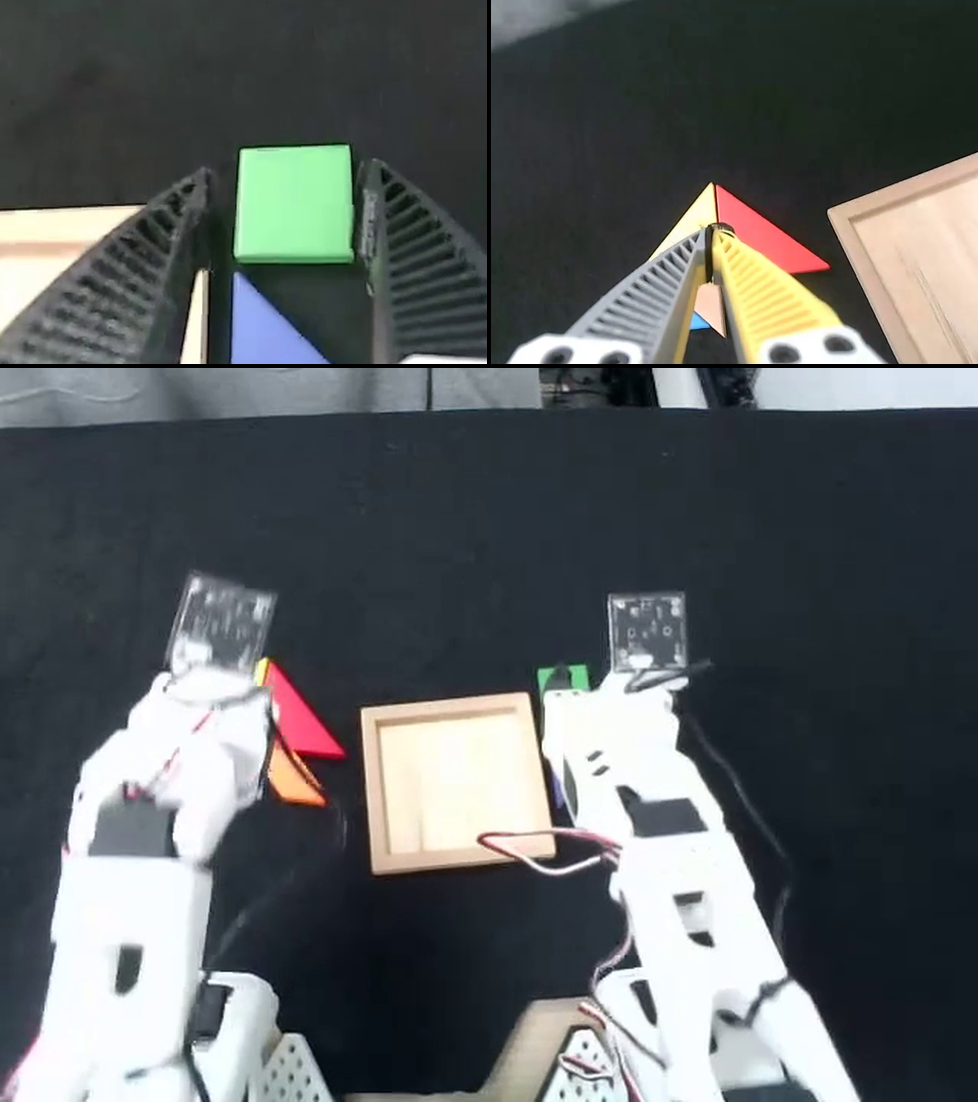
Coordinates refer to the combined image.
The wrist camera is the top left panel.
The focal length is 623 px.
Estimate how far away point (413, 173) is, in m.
0.20
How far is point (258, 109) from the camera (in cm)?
21.7
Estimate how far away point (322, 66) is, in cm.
22.3
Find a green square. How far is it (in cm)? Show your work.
Location: (293, 204)
Opposite edges: (294, 145), (294, 262)
Span in pixels = 262 − 145 = 117 px
True span ≈ 3.6 cm
Distance = focal length × true span / span in pixels = 623 × 3.6 / 117 = 19.2 cm
